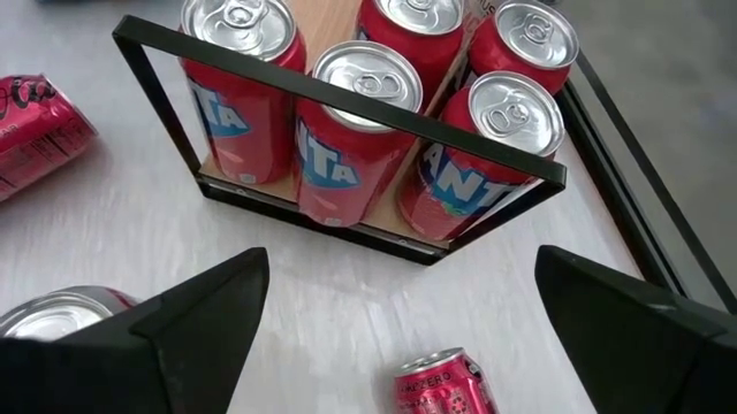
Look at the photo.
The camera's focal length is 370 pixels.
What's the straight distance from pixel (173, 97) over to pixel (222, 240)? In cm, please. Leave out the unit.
14.8
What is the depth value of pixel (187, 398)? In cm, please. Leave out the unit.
6.6
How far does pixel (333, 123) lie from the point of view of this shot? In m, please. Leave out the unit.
0.169
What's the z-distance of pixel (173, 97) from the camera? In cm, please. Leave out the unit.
34.1
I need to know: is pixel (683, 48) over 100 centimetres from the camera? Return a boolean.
True
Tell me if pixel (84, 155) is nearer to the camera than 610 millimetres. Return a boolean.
True
